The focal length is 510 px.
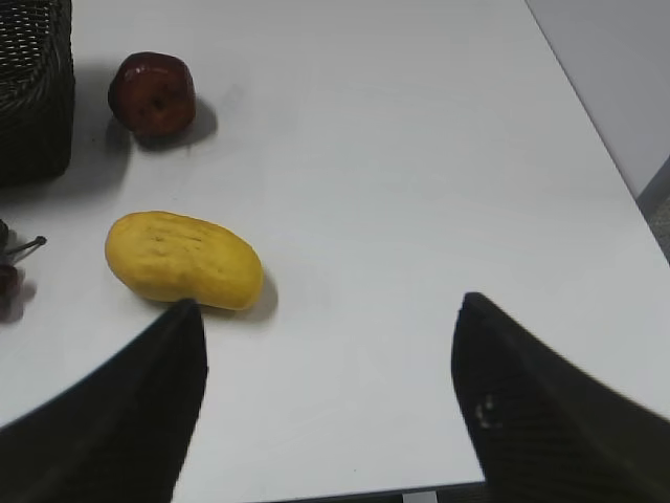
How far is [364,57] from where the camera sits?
1.637 feet

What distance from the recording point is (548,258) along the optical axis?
0.359 meters

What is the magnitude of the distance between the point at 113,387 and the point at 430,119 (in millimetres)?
402

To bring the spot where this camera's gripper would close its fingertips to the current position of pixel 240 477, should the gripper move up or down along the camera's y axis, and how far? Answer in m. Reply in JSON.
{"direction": "down", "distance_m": 0.108}

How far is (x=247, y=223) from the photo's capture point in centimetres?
37.9

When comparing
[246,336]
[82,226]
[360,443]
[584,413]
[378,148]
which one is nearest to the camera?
[584,413]

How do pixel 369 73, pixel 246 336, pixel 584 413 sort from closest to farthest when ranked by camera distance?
pixel 584 413 → pixel 246 336 → pixel 369 73

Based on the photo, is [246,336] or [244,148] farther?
[244,148]

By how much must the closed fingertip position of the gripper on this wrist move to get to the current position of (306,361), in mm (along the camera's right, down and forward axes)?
(-18, 54, 197)

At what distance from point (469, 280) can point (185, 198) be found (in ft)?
0.716

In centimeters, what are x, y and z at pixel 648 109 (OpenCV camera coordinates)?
(23.0, -9.1, 38.4)

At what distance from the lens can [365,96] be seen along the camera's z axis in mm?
463

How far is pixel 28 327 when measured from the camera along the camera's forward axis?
333 mm

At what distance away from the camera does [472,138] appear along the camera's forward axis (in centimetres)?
43.0

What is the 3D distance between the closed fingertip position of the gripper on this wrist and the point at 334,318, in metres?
0.215

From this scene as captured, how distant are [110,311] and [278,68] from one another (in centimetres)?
27.1

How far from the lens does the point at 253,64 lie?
1.611 ft

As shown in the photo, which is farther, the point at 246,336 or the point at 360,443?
the point at 246,336

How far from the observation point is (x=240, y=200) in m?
0.392

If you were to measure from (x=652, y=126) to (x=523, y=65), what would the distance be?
148mm

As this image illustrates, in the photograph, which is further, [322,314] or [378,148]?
[378,148]

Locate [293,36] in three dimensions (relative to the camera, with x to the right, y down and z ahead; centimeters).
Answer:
(-4.4, -19.7, 51.8)

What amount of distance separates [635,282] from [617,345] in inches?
2.07

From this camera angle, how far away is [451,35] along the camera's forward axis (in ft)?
1.712

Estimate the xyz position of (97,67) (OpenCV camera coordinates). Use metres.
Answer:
(-0.225, -0.155, 0.487)

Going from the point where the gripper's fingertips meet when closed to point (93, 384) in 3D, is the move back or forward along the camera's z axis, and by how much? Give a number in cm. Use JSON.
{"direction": "back", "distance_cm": 4.0}

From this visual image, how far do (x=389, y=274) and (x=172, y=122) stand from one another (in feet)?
0.683
